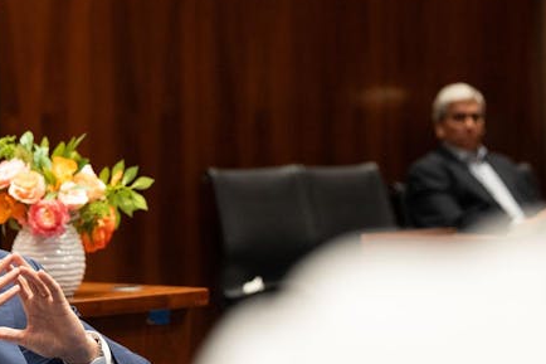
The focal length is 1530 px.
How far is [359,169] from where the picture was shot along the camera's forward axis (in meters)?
7.27

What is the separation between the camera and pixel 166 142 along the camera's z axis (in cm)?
698

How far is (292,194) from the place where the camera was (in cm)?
694

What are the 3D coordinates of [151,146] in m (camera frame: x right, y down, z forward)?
(-0.55, -0.16, 6.91)

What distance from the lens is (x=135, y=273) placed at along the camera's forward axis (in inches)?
271

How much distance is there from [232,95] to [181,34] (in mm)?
410

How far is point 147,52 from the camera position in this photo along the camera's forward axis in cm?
690

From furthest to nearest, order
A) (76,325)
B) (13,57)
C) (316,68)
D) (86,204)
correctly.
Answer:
(316,68)
(13,57)
(86,204)
(76,325)

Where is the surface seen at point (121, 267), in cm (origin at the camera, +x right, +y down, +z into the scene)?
(-67, 38, 680)

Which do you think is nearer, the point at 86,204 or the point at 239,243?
the point at 86,204

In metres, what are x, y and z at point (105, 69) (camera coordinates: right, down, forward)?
(-0.74, -0.50, 6.74)

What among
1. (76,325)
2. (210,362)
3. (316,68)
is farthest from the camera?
(316,68)

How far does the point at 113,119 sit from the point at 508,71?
102 inches

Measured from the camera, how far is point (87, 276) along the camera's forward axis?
6600mm

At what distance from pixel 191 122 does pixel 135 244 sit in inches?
25.8

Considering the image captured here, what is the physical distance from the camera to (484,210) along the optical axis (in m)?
7.05

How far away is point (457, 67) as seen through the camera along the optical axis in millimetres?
8194

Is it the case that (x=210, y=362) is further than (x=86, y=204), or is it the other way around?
(x=86, y=204)

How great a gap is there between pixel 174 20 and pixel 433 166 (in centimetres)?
138

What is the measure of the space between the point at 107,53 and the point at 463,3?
7.59 feet

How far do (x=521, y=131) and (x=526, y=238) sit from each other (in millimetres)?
7911

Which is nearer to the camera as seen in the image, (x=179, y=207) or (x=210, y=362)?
(x=210, y=362)

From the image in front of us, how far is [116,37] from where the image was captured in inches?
267
